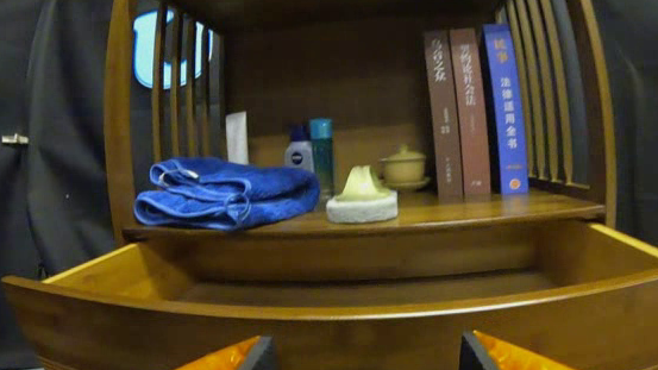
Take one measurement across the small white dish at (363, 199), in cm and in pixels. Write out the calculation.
True span ≈ 6.4 cm
Edge pixels: (336, 195), (398, 195)
Span in pixels = 398 - 336 = 62 px
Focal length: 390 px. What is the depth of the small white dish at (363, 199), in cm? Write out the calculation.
Distance = focal length * true span / span in pixels = 390 * 6.4 / 62 = 40.3 cm
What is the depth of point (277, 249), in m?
0.490
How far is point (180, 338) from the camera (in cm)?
17.8
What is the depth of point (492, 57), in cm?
50.1
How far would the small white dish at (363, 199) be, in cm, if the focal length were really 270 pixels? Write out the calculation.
Distance = focal length * true span / span in pixels = 270 * 6.4 / 62 = 27.9 cm
